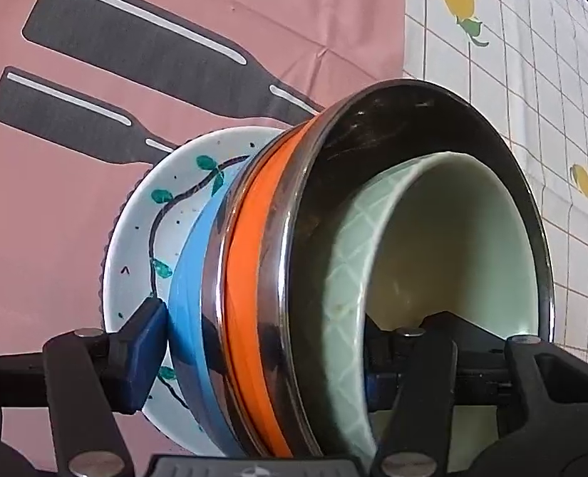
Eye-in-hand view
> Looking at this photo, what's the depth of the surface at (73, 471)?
5.9 cm
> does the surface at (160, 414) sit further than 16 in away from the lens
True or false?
False
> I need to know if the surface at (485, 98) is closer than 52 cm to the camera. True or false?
True
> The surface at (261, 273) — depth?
10.6 cm
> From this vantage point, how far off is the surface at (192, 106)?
23.4 cm
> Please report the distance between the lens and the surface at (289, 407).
10.3 cm
